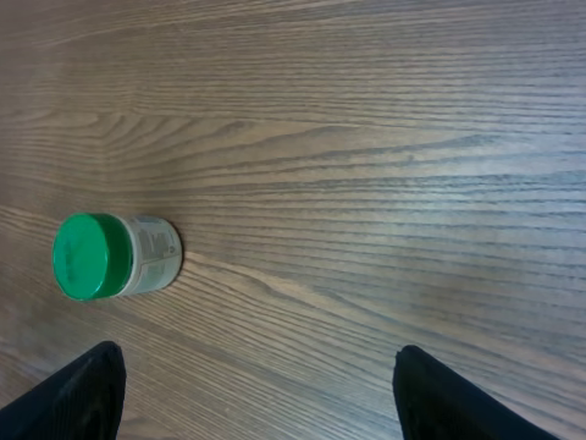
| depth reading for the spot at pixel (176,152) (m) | 0.359 |
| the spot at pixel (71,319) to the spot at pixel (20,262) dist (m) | 0.117 |
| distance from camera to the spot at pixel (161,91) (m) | 0.370 |
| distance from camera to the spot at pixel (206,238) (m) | 0.340 |
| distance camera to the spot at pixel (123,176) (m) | 0.385 |
